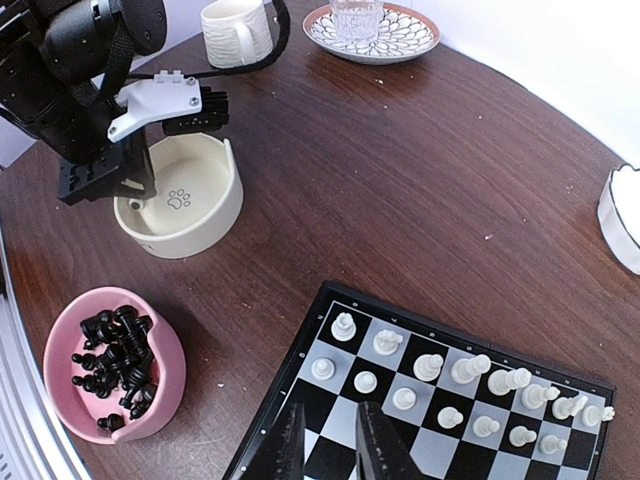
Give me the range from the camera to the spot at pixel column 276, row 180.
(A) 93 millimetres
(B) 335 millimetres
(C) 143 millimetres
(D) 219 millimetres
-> B
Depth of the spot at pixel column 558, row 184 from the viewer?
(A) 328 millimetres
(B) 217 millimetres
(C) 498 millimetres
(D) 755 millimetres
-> A
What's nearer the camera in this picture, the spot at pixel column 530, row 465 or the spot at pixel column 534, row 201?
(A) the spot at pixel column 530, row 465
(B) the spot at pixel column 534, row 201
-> A
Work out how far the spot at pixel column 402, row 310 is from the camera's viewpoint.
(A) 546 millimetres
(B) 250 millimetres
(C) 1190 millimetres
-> B
